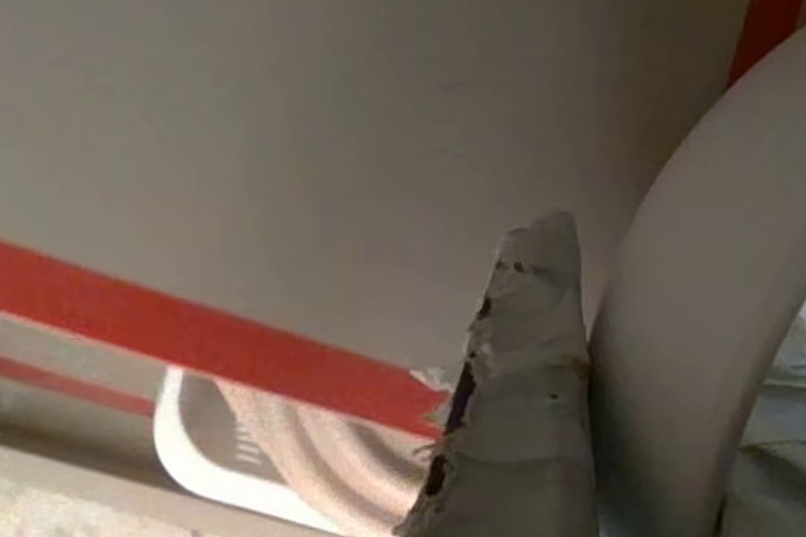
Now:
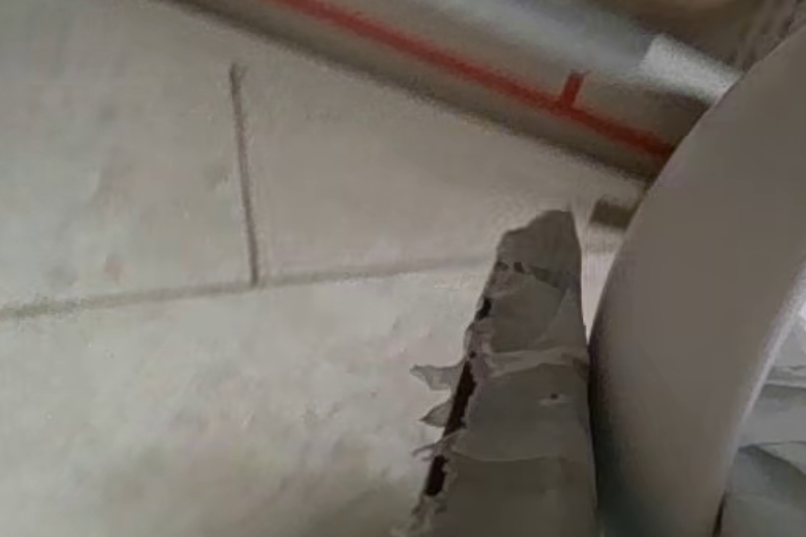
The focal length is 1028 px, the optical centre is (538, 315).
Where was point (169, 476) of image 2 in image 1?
out of view
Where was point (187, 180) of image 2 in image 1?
out of view
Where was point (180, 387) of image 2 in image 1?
out of view
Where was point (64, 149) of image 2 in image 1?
out of view
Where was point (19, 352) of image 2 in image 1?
out of view
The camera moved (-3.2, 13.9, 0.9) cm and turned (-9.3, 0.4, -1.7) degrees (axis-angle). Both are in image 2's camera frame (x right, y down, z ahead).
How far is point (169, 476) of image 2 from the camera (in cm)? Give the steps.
Match in image 1: out of view, so can't triangulate
Depth by eye ≈ 63.6 cm
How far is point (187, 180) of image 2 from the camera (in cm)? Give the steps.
Match in image 1: out of view, so can't triangulate
Depth by eye ≈ 60.8 cm
